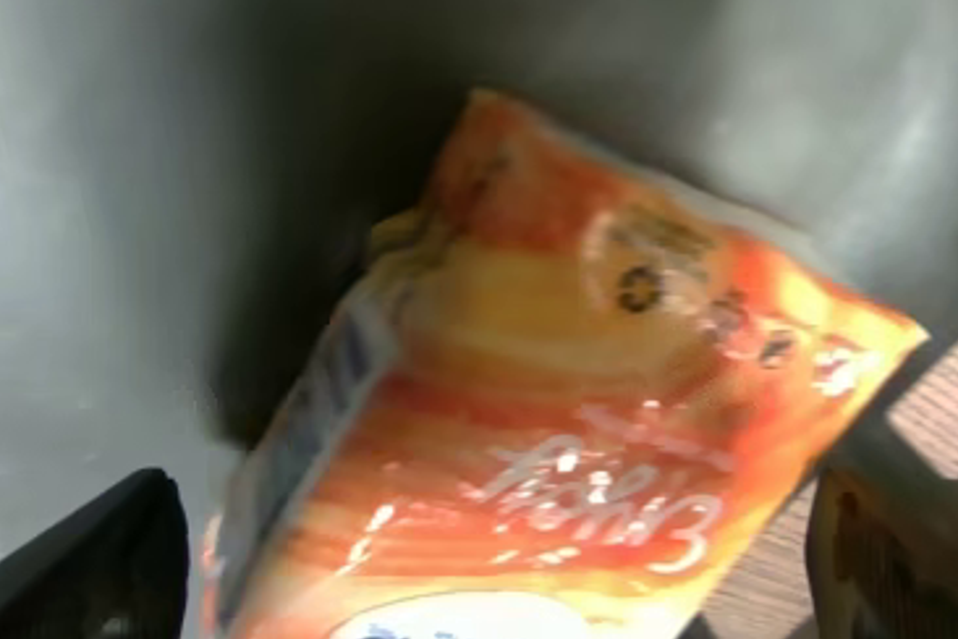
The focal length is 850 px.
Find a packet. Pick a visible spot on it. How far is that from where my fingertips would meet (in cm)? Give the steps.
Where the fingertips would meet: at (490, 512), depth ≈ 9.5 cm
Packet: at (592, 370), depth ≈ 8.0 cm
Ahead = object depth - fingertip depth = 8.0 - 9.5 = -1.5 cm
Right of the fingertips ≈ 1.0 cm
Down from the fingertips ≈ -1.9 cm
Straight-line distance = √(ahead² + right² + down²) = √((-1.5)² + 1.0² + (-1.9)²) = 2.6 cm
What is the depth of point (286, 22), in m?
0.088
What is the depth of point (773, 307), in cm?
8.4
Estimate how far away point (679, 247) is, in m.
0.082
